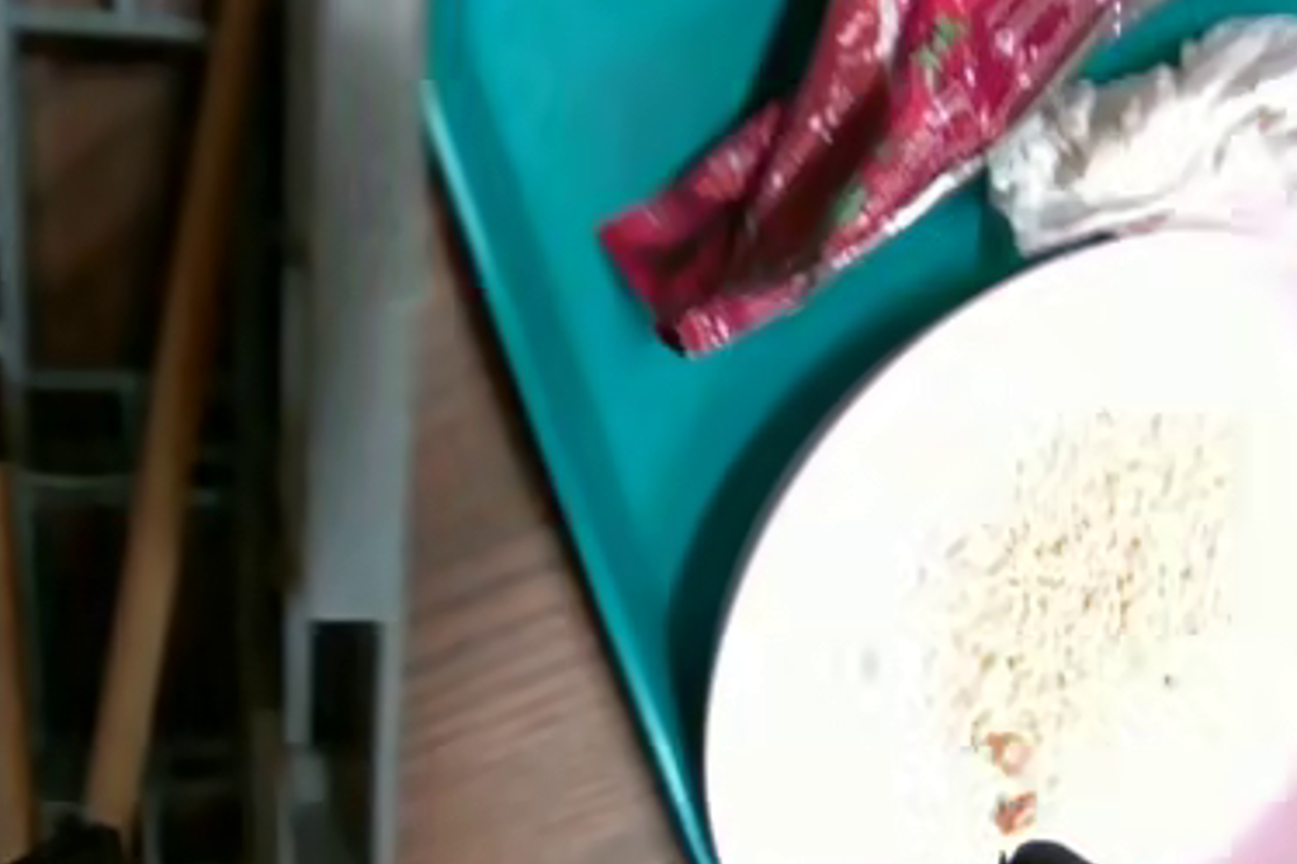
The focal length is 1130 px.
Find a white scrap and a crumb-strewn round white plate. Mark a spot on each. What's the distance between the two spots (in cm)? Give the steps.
White scrap: pixel (1225, 126), depth: about 19.7 cm
Crumb-strewn round white plate: pixel (1121, 622), depth: about 24.8 cm
Difference across the image: about 9.4 cm
Depth difference = 24.8 - 19.7 = 5.1 cm
Distance = sqrt(difference across the image^2 + depth difference^2) = sqrt(9.4^2 + 5.1^2) = 10.7 cm
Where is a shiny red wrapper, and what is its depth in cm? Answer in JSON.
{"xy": [913, 32], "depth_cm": 18.1}
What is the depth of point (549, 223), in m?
0.20
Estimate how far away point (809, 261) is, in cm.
18.2
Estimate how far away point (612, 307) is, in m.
0.21
